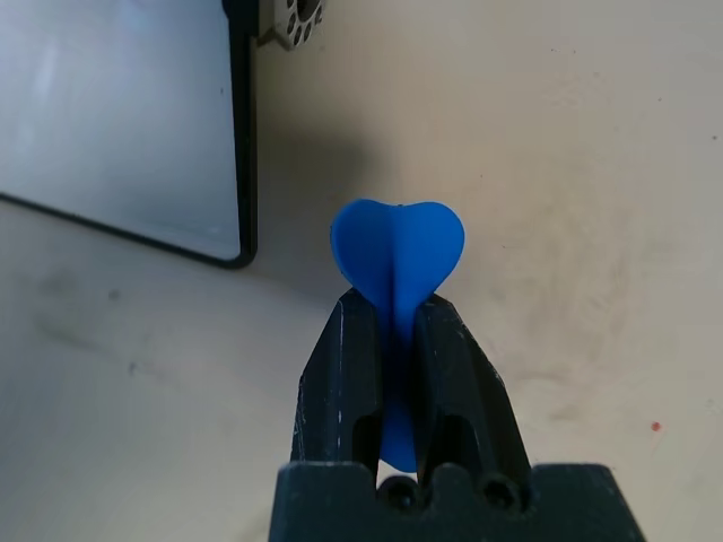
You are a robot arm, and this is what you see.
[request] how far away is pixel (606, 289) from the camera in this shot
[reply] 15.0 cm
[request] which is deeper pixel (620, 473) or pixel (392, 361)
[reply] pixel (620, 473)
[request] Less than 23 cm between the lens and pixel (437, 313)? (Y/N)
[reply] Y
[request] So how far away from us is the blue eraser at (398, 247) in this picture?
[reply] 10.5 cm
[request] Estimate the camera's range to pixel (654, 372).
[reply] 15.1 cm
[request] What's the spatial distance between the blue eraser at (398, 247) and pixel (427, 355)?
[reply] 2.6 cm
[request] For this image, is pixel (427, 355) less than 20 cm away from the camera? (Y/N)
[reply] Y
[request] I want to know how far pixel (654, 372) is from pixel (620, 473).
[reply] 3.9 cm
